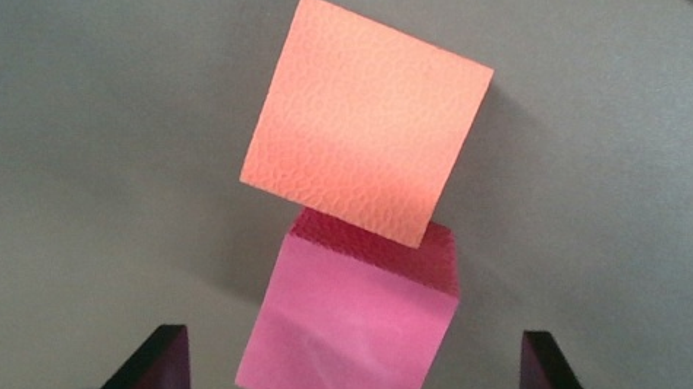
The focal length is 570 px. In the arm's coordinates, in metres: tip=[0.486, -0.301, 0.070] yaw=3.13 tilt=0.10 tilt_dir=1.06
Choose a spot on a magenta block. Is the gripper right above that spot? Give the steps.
Magenta block: at (359, 306)
Where the gripper would land: (362, 325)
Gap right in the image ~ -0.001 m
Gap up in the image ~ 0.007 m
Image right, in the arm's axes = (cos(yaw), sin(yaw)) = (cos(3.13), sin(3.13)) = (-1.000, 0.012)
Image up, in the arm's axes = (-sin(yaw), cos(yaw)) = (-0.012, -1.000)
Move = gap right * image right + gap up * image up = -0.001 * (-1.000, 0.012) + 0.007 * (-0.012, -1.000) = (0.001, -0.007) m
Goal = tip + move = (0.486, -0.301) + (0.001, -0.007) = (0.487, -0.308) m
Length of the move = sqrt(0.001**2 + (-0.007)**2) = 0.007 m
Lined up (within 0.02 m)? 0.007 < 0.02, so yes
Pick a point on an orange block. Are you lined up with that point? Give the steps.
Orange block: at (368, 111)
Where the gripper would land: (362, 325)
Gap right in the image ~ 0.004 m
Gap up in the image ~ 0.071 m
Image right, in the arm's axes = (cos(yaw), sin(yaw)) = (cos(3.13), sin(3.13)) = (-1.000, 0.012)
Image up, in the arm's axes = (-sin(yaw), cos(yaw)) = (-0.012, -1.000)
Move = gap right * image right + gap up * image up = 0.004 * (-1.000, 0.012) + 0.071 * (-0.012, -1.000) = (-0.005, -0.071) m
Goal = tip + move = (0.486, -0.301) + (-0.005, -0.071) = (0.481, -0.372) m
Length of the move = sqrt((-0.005)**2 + (-0.071)**2) = 0.071 m
Lined up (within 0.02 m)? 0.071 >= 0.02, so no
